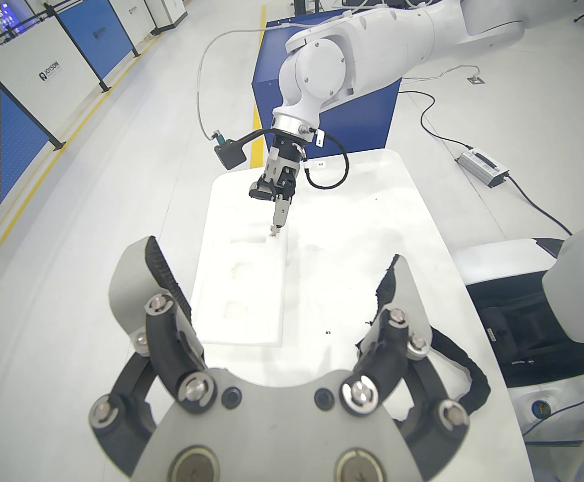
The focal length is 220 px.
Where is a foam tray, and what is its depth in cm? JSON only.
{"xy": [241, 291], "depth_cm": 47.7}
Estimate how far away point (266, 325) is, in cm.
42.3
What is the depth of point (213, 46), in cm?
331.6
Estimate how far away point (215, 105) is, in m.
2.278
